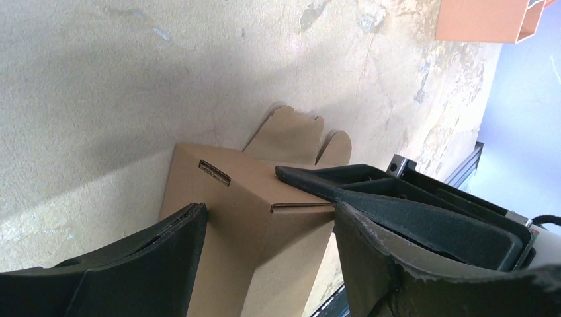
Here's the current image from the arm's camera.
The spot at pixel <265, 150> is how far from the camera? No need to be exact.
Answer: That's 23 centimetres.
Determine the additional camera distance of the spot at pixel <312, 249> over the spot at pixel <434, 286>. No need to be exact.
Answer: Depth difference is 10 centimetres.
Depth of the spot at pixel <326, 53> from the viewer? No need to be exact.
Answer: Estimated at 24 centimetres.
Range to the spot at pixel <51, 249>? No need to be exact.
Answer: Its depth is about 15 centimetres.
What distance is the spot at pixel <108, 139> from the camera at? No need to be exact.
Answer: I'd estimate 15 centimetres.
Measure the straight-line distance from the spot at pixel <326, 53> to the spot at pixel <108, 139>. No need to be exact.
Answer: Approximately 18 centimetres.
